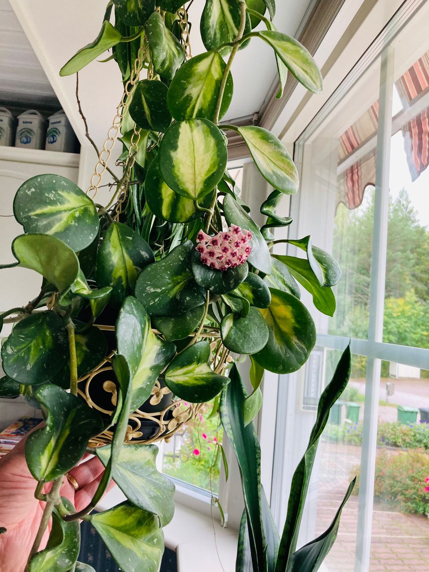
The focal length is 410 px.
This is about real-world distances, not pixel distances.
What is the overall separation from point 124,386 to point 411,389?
0.51 m

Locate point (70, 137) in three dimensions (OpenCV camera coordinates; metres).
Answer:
(-0.62, -0.64, 1.75)

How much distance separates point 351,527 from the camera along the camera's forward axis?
2.33ft

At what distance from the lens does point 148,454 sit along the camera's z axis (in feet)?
1.04

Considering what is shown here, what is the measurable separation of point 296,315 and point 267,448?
0.79 m

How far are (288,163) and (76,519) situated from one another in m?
0.33

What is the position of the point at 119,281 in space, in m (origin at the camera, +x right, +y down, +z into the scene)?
(-0.08, 0.00, 0.33)

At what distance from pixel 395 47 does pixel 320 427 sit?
62 centimetres

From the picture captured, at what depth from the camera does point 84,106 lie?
1247 mm

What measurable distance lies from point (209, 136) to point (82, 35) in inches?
33.6

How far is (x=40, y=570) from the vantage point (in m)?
0.24

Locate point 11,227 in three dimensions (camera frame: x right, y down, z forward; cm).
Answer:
(-83, -24, 165)

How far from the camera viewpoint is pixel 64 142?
1719 mm

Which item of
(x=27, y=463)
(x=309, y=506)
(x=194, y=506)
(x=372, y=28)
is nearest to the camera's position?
(x=27, y=463)

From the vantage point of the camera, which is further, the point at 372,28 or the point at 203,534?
the point at 203,534

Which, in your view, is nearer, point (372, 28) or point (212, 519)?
point (372, 28)

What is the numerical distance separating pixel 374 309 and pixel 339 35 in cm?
46

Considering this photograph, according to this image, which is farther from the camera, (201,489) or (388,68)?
(201,489)

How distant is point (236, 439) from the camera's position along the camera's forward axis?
44cm

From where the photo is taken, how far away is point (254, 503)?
455 mm

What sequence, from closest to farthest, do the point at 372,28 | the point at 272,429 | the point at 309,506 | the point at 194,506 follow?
the point at 372,28
the point at 309,506
the point at 272,429
the point at 194,506

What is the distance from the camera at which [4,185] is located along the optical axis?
65.6 inches

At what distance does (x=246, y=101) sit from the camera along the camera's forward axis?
1.05m
